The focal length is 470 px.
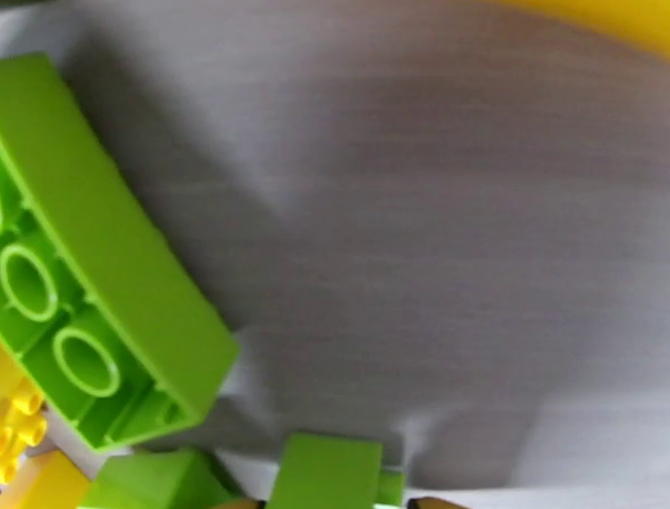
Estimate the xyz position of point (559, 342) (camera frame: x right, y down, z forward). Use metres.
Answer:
(0.038, 0.015, 0.072)

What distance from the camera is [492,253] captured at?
68 millimetres

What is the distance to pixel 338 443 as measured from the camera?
88 mm

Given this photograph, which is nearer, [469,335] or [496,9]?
[496,9]

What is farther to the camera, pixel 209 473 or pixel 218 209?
pixel 209 473

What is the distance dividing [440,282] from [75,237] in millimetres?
54

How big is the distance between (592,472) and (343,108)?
91mm

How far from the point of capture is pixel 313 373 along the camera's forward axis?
84 mm

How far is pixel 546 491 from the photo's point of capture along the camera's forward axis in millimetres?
88

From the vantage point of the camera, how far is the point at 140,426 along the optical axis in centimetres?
6.8

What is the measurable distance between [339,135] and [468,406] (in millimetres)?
53

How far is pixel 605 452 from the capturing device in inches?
3.18

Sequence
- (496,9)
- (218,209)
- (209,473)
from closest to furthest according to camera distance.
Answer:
1. (496,9)
2. (218,209)
3. (209,473)

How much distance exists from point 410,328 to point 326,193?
26 millimetres

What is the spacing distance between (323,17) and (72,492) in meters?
0.144

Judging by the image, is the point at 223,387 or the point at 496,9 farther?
the point at 223,387

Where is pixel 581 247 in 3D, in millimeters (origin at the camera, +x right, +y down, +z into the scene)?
(38, -2, 65)

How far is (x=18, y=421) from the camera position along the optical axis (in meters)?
0.095

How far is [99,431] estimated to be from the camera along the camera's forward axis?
7.3 cm

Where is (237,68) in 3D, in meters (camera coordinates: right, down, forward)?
(-0.014, -0.027, 0.063)

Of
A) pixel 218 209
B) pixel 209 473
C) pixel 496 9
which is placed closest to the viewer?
pixel 496 9

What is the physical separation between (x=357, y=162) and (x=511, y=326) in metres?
0.036

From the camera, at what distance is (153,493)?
8.4 cm
